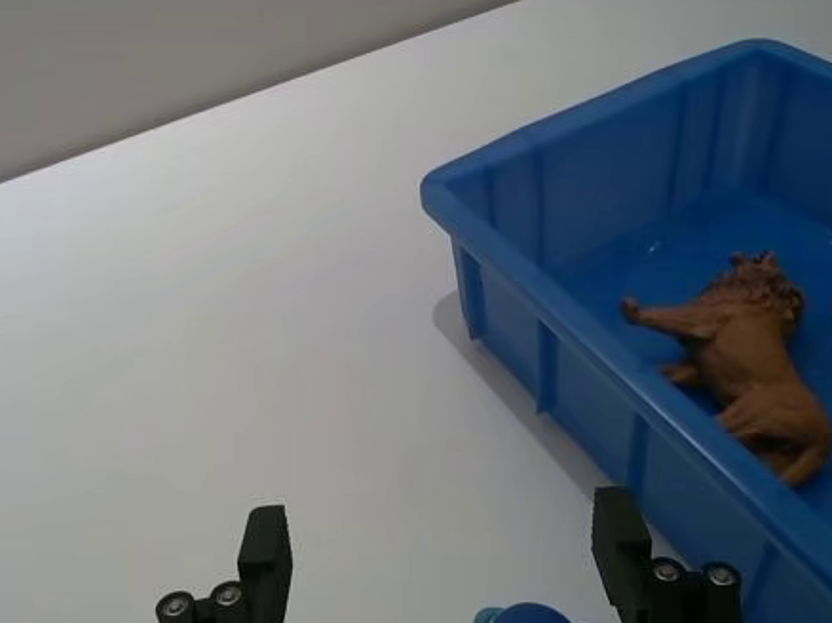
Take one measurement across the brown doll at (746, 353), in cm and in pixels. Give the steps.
True size ≈ 6.8 cm
Edge pixels: (703, 289), (822, 465)
Size in pixels = √((822 - 703)² + (465 - 289)²) = 212 px
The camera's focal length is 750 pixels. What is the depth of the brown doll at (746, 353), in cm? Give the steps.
Depth = focal length · true size / size in pixels = 750 · 6.8 / 212 = 24.1 cm
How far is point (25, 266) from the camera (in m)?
0.374
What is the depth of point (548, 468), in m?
0.262
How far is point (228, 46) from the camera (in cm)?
47.9
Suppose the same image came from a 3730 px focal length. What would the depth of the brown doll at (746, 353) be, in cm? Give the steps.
Depth = focal length · true size / size in pixels = 3730 · 6.8 / 212 = 119.6 cm
